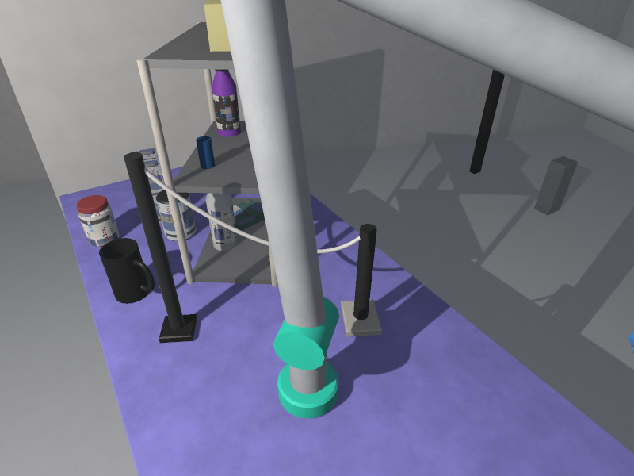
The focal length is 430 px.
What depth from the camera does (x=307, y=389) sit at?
63.7 cm

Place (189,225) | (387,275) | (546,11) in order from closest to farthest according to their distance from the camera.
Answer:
(546,11) < (387,275) < (189,225)

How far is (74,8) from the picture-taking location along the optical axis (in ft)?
3.495

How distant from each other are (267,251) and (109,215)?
37.2cm

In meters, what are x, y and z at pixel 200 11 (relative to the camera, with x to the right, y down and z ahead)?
(-0.332, -0.648, 1.224)

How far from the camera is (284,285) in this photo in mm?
528

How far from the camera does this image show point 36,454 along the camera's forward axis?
152.2cm

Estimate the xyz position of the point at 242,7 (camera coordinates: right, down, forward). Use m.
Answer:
(-0.062, -0.192, 0.356)

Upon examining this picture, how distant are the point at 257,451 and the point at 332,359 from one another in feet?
0.641

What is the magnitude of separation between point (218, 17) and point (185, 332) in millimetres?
529

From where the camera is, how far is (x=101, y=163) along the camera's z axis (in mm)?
1283

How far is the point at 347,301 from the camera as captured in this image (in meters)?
0.834

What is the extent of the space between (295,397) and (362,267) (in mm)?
233

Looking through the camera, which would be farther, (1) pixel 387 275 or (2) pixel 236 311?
(1) pixel 387 275

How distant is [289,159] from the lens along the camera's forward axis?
43.5 cm

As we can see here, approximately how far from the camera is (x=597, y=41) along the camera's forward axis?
13.26 inches

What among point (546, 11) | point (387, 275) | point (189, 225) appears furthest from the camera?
point (189, 225)

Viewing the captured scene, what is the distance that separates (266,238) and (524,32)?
0.749 metres

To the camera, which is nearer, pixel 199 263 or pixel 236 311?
pixel 236 311

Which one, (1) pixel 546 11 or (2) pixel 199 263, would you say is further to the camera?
(2) pixel 199 263

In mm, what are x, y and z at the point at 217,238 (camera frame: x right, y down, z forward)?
(-221, 1, 952)

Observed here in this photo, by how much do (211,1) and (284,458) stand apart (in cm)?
70.2

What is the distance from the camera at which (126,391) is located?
68.6cm
